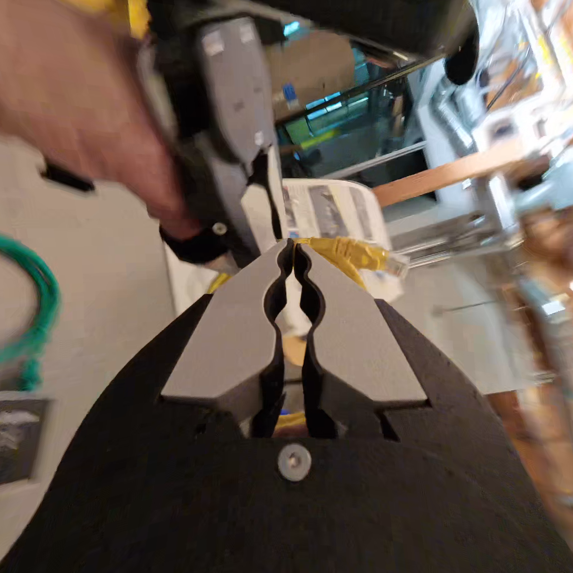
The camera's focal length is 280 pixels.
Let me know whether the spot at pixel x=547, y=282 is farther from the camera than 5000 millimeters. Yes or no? no
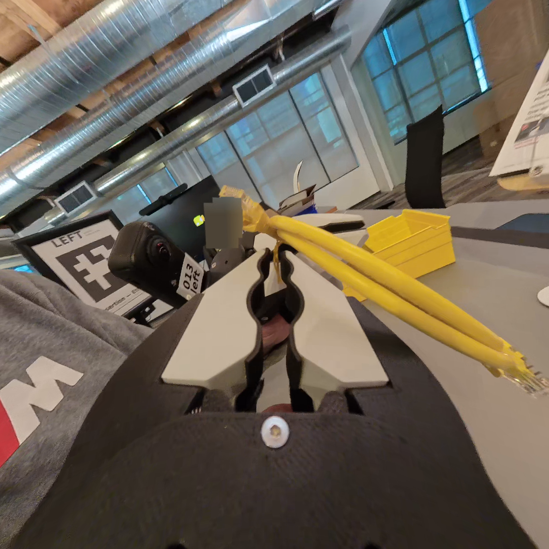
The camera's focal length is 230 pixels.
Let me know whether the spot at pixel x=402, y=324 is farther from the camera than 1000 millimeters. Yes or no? no
